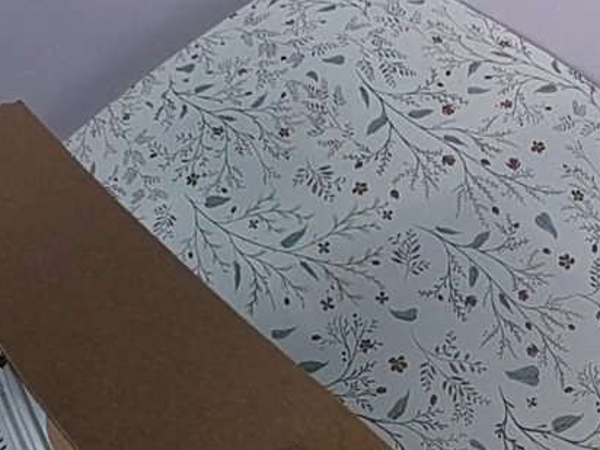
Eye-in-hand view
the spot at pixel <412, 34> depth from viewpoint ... 64 cm
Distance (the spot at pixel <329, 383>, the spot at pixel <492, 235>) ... 22 cm
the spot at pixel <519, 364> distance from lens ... 42 cm
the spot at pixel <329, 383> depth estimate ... 45 cm
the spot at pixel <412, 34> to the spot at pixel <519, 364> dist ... 46 cm
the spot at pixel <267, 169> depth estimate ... 59 cm
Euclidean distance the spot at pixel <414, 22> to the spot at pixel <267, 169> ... 31 cm
